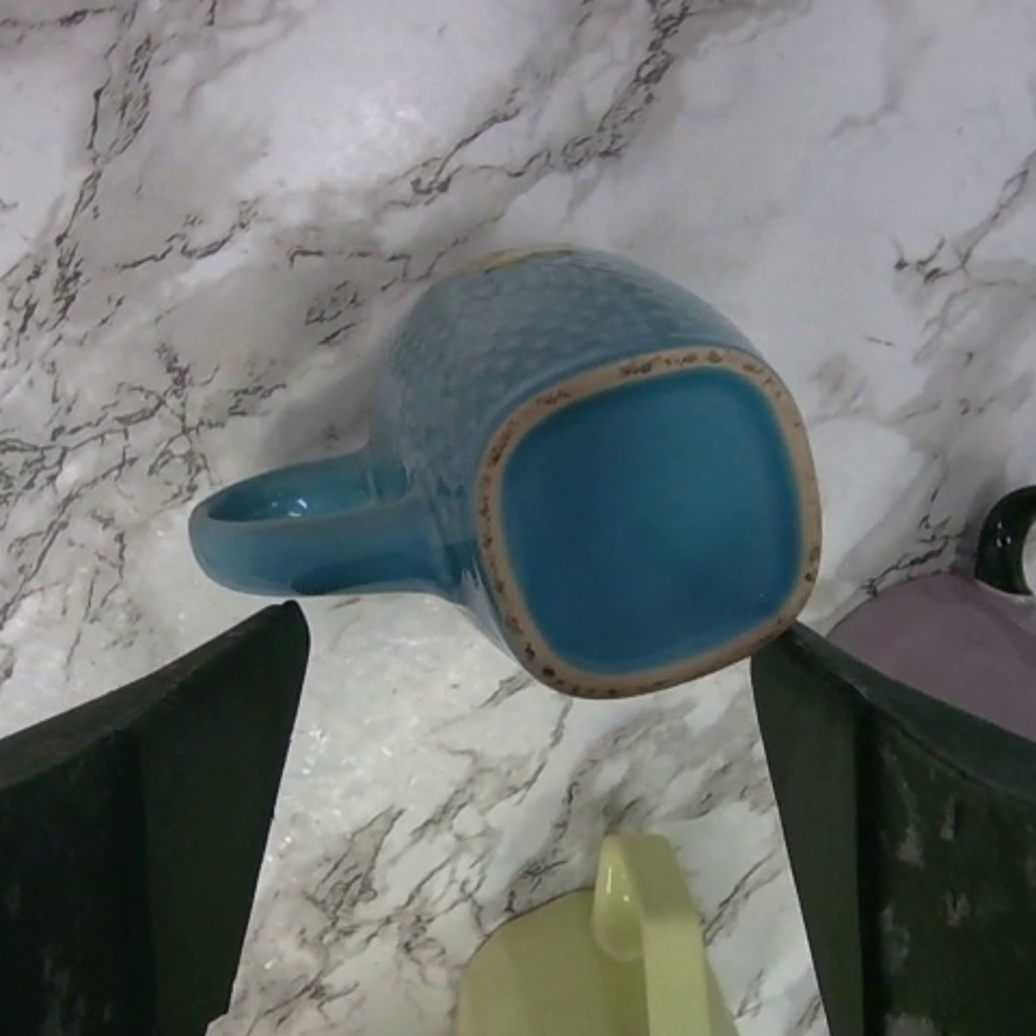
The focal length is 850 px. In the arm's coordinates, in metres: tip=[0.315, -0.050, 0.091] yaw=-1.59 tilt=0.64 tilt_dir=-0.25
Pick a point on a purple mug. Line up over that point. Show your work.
Purple mug: pixel (1028, 659)
Going straight down, the gripper lands at: (523, 634)
Error right in the image: about 0.131 m
Error up in the image: about -0.031 m
Image right, in the arm's axes = (cos(yaw), sin(yaw)) = (cos(-1.59), sin(-1.59)) = (-0.019, -1.000)
Image up, in the arm's axes = (-sin(yaw), cos(yaw)) = (1.000, -0.019)
Move = error right * image right + error up * image up = 0.131 * (-0.019, -1.000) + (-0.031) * (1.000, -0.019) = (-0.033, -0.130) m
Target = tip + move = (0.315, -0.050) + (-0.033, -0.130) = (0.282, -0.180) m
Distance to move = sqrt((-0.033)^2 + (-0.130)^2) = 0.134 m
Lined up to begin with (within 0.02 m)? 0.134 >= 0.02, so no
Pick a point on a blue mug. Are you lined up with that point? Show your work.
Blue mug: pixel (594, 497)
Going straight down, the gripper lands at: (523, 634)
Error right in the image: about 0.008 m
Error up in the image: about 0.029 m
Image right, in the arm's axes = (cos(yaw), sin(yaw)) = (cos(-1.59), sin(-1.59)) = (-0.019, -1.000)
Image up, in the arm's axes = (-sin(yaw), cos(yaw)) = (1.000, -0.019)
Move = error right * image right + error up * image up = 0.008 * (-0.019, -1.000) + 0.029 * (1.000, -0.019) = (0.029, -0.009) m
Target = tip + move = (0.315, -0.050) + (0.029, -0.009) = (0.344, -0.059) m
Distance to move = sqrt(0.029^2 + (-0.009)^2) = 0.030 m
Lined up (within 0.02 m)? 0.030 >= 0.02, so no
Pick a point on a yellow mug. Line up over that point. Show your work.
Yellow mug: pixel (585, 983)
Going straight down, the gripper lands at: (523, 634)
Error right in the image: about 0.020 m
Error up in the image: about -0.123 m
Image right, in the arm's axes = (cos(yaw), sin(yaw)) = (cos(-1.59), sin(-1.59)) = (-0.019, -1.000)
Image up, in the arm's axes = (-sin(yaw), cos(yaw)) = (1.000, -0.019)
Move = error right * image right + error up * image up = 0.020 * (-0.019, -1.000) + (-0.123) * (1.000, -0.019) = (-0.123, -0.018) m
Target = tip + move = (0.315, -0.050) + (-0.123, -0.018) = (0.192, -0.068) m
Distance to move = sqrt((-0.123)^2 + (-0.018)^2) = 0.124 m
Lined up to begin with (within 0.02 m)? 0.124 >= 0.02, so no
